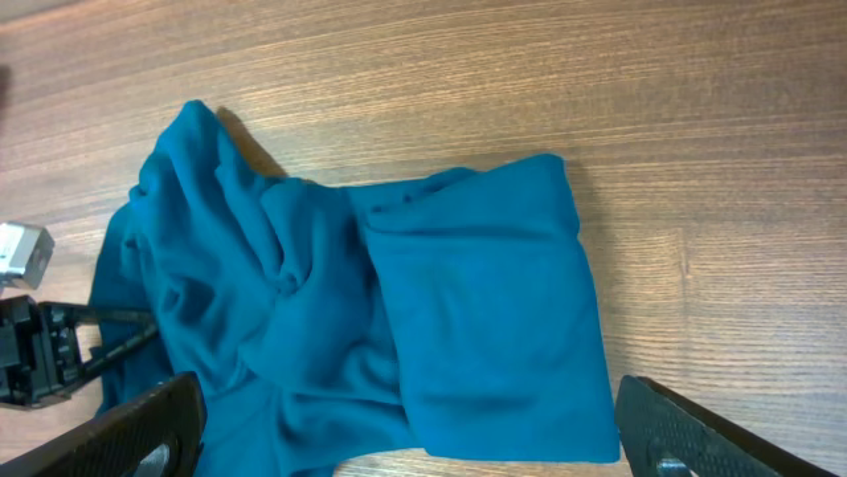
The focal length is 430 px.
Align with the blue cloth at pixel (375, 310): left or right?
left
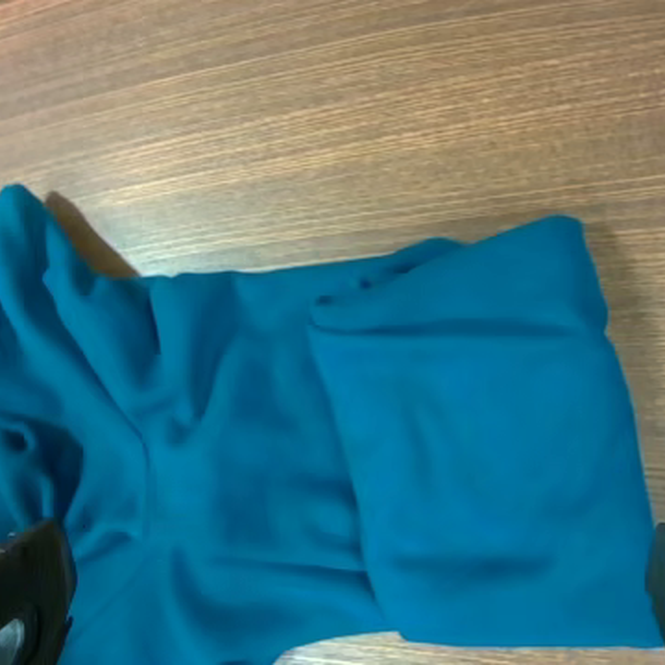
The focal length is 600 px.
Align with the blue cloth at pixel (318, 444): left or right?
left
